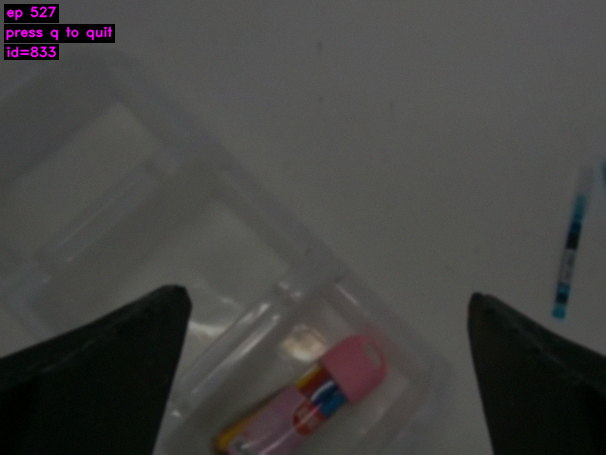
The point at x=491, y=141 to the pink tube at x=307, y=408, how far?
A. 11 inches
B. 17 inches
A. 11 inches
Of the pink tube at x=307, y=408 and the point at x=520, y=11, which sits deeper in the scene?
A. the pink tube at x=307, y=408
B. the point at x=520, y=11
B. the point at x=520, y=11
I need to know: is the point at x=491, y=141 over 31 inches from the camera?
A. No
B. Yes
A. No
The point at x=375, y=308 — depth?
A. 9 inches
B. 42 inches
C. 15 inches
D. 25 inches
C. 15 inches
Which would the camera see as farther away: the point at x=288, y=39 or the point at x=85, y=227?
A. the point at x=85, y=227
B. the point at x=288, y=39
B. the point at x=288, y=39
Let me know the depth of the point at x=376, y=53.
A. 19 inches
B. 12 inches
A. 19 inches
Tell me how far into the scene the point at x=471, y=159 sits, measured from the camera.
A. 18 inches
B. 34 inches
A. 18 inches
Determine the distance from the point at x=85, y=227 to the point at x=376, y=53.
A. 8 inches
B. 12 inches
B. 12 inches
